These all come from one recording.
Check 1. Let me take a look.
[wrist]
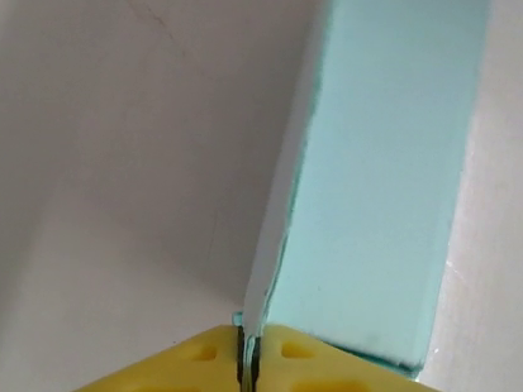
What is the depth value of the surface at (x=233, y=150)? It's roughly 21.7 cm from the lens.
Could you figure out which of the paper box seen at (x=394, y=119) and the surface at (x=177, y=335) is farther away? Probably the surface at (x=177, y=335).
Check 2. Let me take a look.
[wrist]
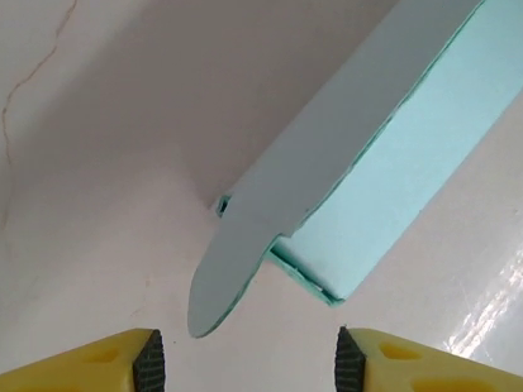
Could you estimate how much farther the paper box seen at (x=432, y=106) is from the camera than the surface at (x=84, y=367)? It's 5.7 cm farther away.
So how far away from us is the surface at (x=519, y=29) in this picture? Depth: 13.6 cm.
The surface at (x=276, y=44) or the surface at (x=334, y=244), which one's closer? Closer: the surface at (x=334, y=244)
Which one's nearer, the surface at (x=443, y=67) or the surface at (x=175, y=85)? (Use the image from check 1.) The surface at (x=443, y=67) sits closer.
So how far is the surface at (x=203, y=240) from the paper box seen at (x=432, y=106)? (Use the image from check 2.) That's roughly 12.9 cm.
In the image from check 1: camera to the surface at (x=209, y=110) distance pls Looks like 21.7 cm.
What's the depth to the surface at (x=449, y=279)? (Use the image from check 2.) Somewhere near 23.9 cm.
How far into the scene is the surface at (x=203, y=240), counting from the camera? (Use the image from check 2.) It's about 22.9 cm away.
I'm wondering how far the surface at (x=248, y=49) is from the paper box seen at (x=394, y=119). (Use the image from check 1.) Looks like 12.4 cm.
